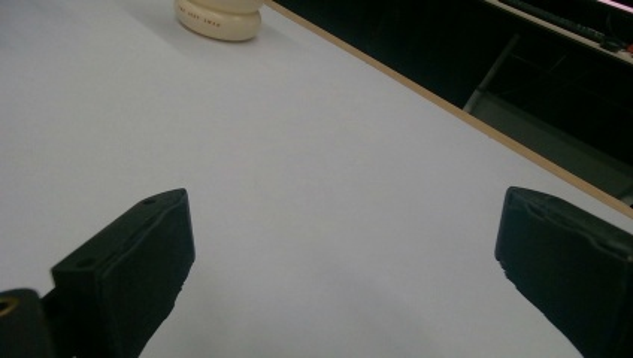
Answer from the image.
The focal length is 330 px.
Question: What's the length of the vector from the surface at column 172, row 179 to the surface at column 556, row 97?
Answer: 179.9 cm

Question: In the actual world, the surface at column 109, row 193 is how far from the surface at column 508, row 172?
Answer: 36.6 cm

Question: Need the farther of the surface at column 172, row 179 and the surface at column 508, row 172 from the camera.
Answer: the surface at column 508, row 172

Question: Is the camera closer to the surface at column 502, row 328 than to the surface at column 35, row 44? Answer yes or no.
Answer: yes

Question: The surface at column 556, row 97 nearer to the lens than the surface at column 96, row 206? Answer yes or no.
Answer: no

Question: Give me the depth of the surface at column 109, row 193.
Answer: 18.3 cm

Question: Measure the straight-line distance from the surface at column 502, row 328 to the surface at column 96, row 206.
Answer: 24.3 cm

